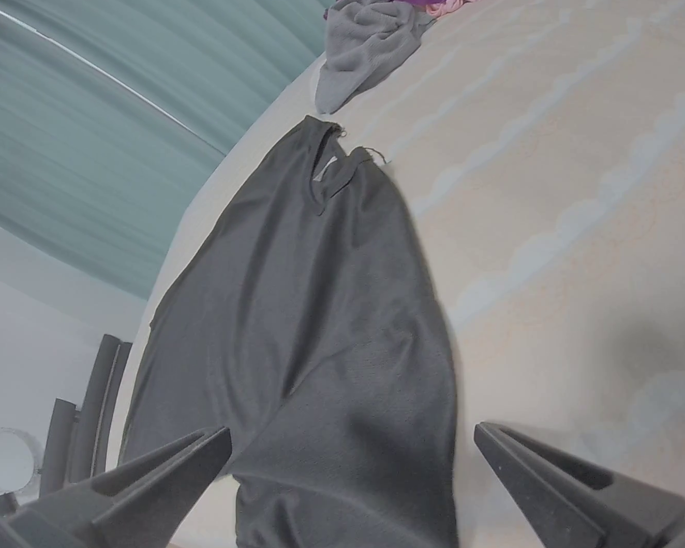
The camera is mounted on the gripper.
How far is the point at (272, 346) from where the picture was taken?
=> ~19.5 centimetres.
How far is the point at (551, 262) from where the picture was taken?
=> ~9.8 centimetres.
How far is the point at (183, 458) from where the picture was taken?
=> ~5.9 centimetres.
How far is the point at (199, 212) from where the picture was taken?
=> ~89.7 centimetres.
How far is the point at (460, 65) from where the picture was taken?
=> ~22.1 centimetres.
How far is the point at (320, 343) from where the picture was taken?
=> ~16.2 centimetres.
